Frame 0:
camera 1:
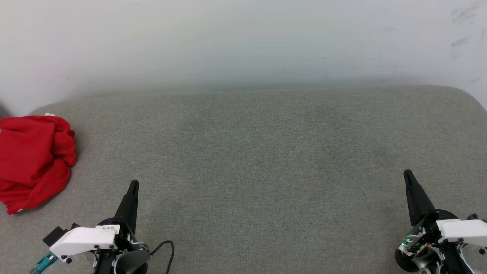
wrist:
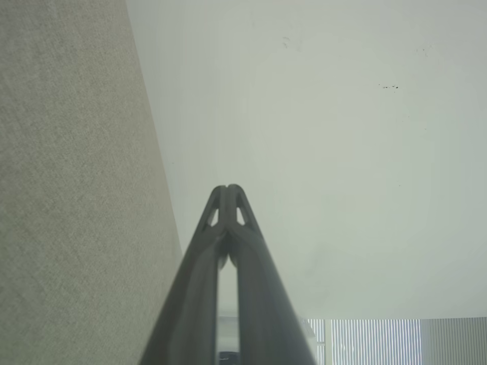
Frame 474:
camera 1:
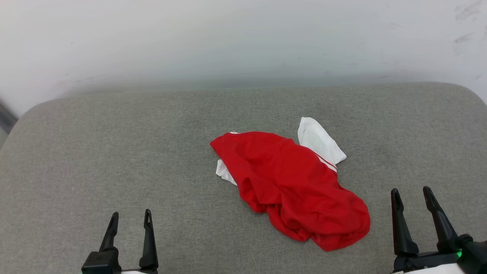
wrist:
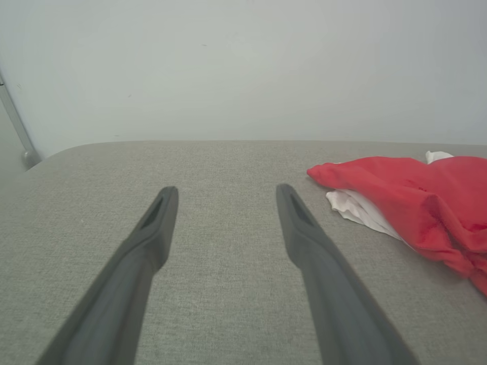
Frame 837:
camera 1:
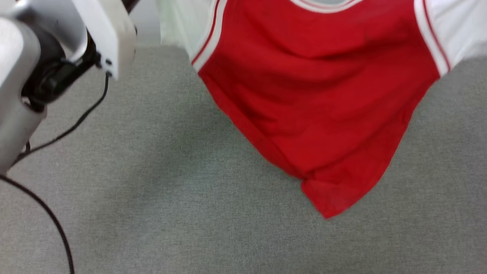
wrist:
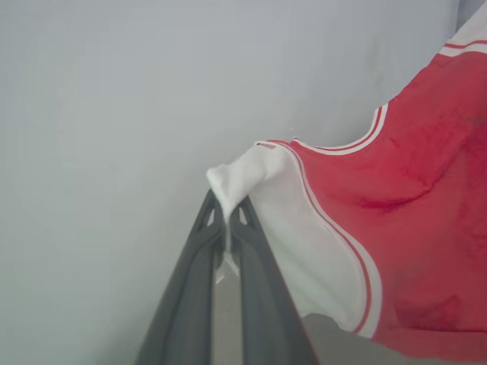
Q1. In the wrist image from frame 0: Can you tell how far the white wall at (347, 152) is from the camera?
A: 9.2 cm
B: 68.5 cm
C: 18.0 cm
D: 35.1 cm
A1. B

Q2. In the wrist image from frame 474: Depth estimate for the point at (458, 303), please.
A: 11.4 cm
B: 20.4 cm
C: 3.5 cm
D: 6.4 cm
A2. B

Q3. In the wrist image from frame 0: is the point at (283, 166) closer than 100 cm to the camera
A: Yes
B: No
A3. A

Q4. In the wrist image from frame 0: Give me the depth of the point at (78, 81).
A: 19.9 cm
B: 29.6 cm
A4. A

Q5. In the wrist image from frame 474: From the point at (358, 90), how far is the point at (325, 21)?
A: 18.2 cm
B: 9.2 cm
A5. A

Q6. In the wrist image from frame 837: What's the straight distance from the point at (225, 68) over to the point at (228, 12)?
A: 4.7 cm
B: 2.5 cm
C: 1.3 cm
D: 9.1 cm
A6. D

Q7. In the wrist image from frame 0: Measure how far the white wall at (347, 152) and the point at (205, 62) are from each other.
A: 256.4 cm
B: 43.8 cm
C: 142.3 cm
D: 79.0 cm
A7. B

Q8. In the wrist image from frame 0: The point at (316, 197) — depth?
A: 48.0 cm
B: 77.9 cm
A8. B

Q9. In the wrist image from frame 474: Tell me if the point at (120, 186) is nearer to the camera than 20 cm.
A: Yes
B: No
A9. B

